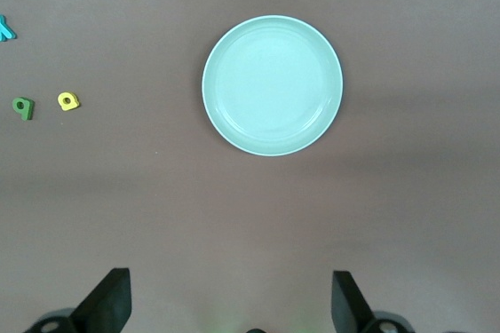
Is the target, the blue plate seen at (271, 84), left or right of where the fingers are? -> right
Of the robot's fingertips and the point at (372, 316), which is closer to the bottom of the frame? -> the point at (372, 316)
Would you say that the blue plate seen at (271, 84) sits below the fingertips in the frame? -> no
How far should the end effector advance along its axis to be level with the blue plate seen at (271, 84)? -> roughly 355mm
